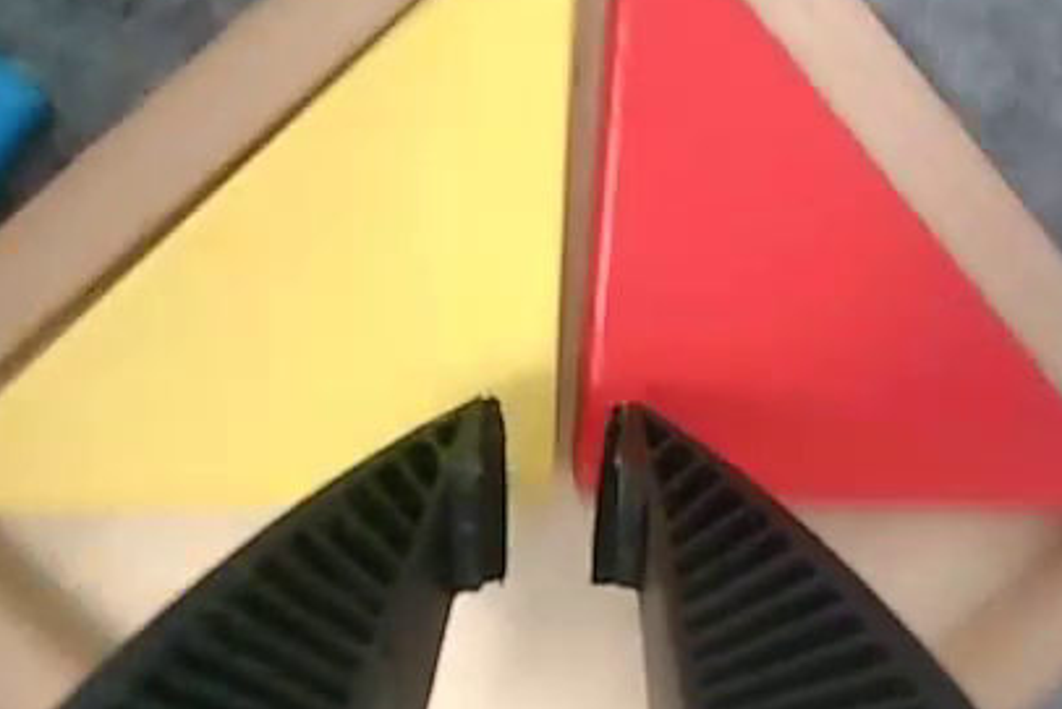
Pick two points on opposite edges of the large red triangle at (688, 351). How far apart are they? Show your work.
Real span ≈ 4.6 cm
Edges: (578, 441), (891, 188)
Apparent span = √((891 − 578)² + (441 − 188)²) = 402 px
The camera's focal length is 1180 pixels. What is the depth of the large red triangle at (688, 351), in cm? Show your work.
Distance from the camera = focal length × real span / apparent span = 1180 × 4.6 / 402 = 13.5 cm
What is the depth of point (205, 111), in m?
0.126
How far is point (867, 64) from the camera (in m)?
0.132
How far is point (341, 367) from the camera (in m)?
0.132
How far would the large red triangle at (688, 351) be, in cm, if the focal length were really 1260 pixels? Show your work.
Distance from the camera = focal length × real span / apparent span = 1260 × 4.6 / 402 = 14.4 cm
